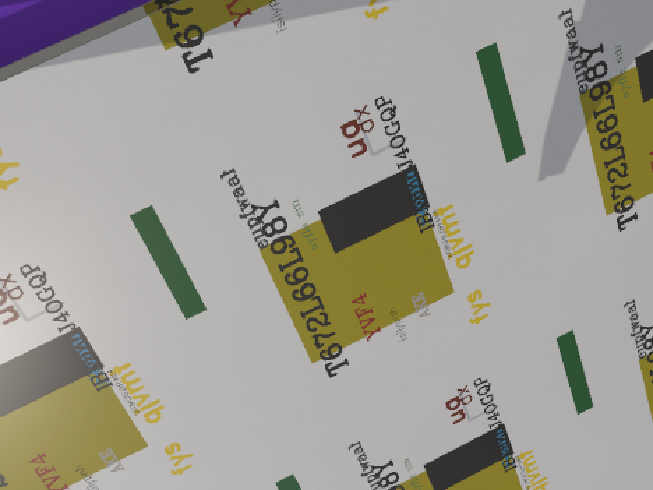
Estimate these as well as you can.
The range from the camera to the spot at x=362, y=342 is 13.2 cm.
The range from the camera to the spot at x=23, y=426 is 12.0 cm.
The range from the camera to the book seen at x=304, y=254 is 12.2 cm.
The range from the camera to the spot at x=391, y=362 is 13.6 cm.
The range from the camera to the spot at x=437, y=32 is 11.4 cm.
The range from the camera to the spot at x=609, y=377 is 15.3 cm.
